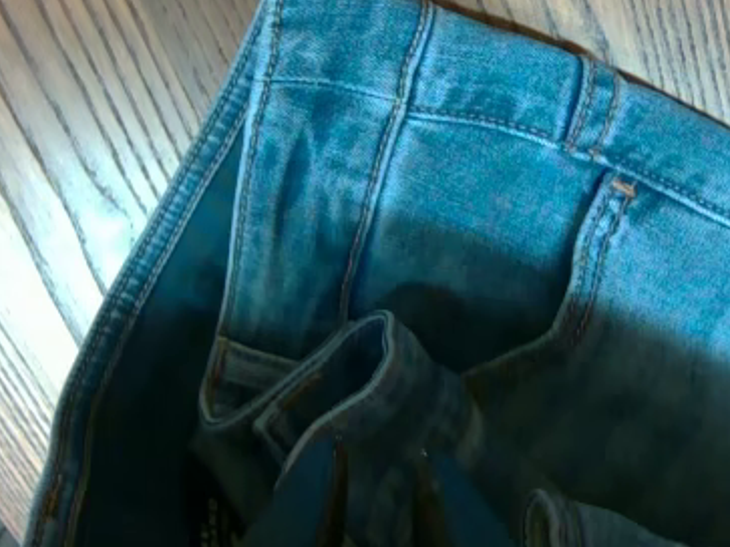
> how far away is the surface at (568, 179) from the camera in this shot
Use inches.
7.1 inches
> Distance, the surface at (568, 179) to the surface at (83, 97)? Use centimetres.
14.1 centimetres
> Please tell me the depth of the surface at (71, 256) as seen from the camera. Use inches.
8.2 inches
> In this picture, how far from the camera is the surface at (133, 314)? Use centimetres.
19.8 centimetres
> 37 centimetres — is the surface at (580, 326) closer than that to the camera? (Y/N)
Y
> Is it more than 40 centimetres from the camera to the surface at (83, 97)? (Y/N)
N
